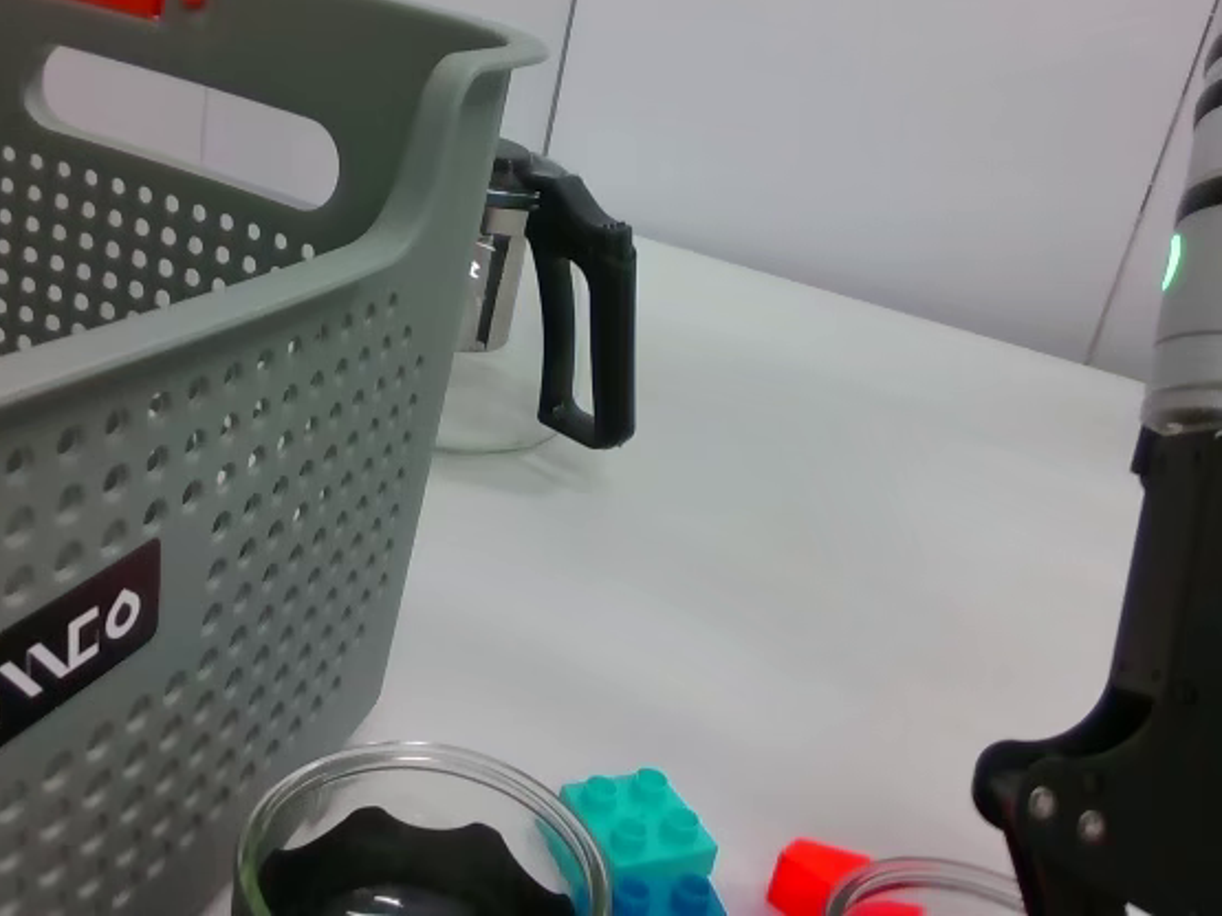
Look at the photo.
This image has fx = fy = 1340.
> Is the grey-green storage bin near (128,393) positioned on the right or on the left of the black handle, as seen in the image?
Left.
> Picture-wise, does getting the red block near (809,870) to the grey-green storage bin near (128,393) require moving it down or up?
Up.
> Toward which side of the frame must the red block near (809,870) be moved to get to the grey-green storage bin near (128,393)? Say left or right.
Left.
> Answer right or left: where is the teal block near (652,837) relative to the grey-green storage bin near (128,393) in the photo?
Right.
> Is the red block near (809,870) supposed to come closer to the camera or go farther from the camera to get to the grey-green storage bin near (128,393)?
Closer.
> Image-space vertical direction needed to move the teal block near (652,837) onto the black handle: up or down?
Up.
> Is the black handle farther from the camera or closer to it than the red block near (809,870)?
Farther.
